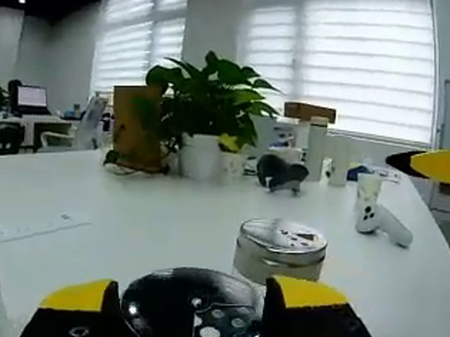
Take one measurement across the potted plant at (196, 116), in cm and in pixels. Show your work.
True span ≈ 30.1 cm
Edges: (158, 126), (262, 101)
Apparent span = √((262 - 158)² + (126 - 101)²) = 107 px
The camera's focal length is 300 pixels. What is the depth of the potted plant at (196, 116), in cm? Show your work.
Depth = focal length × true span / apparent span = 300 × 30.1 / 107 = 84.4 cm
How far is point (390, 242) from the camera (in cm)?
44.7
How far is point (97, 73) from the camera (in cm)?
399.5
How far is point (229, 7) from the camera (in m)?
2.616
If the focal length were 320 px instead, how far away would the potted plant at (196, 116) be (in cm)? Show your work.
Depth = focal length × true span / apparent span = 320 × 30.1 / 107 = 90.0 cm
